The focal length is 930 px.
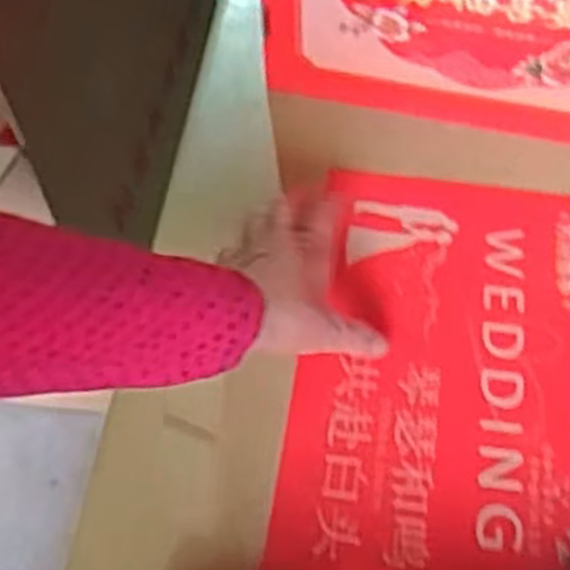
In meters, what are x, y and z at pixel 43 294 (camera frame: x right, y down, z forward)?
(-0.101, 0.003, 0.410)

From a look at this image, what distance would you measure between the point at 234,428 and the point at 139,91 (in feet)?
2.011

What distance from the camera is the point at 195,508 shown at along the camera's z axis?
0.576m

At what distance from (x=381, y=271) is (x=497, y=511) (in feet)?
0.579

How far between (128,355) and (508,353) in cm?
27.9

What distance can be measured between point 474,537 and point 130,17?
72.8 cm

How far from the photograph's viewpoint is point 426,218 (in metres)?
0.671

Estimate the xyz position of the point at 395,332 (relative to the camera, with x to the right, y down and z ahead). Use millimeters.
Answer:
(75, 32, 632)

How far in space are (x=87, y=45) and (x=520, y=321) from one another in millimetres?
597

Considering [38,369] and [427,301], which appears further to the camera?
[427,301]

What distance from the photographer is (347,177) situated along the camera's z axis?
688 mm

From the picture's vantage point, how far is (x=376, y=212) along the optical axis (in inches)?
26.67

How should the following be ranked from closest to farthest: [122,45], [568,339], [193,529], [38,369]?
[38,369] < [193,529] < [568,339] < [122,45]

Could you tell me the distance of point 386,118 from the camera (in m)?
0.715

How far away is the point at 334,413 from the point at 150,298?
0.637ft

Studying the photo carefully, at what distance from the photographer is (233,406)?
607 mm

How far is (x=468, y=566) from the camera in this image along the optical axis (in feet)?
1.832

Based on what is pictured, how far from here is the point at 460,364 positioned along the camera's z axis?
2.036 feet

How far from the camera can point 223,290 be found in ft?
1.615

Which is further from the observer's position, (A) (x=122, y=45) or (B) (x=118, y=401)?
(A) (x=122, y=45)

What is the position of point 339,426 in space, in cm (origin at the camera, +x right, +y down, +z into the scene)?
(3.5, 8.7, 60.2)

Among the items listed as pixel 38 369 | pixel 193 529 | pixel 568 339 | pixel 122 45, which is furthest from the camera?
pixel 122 45
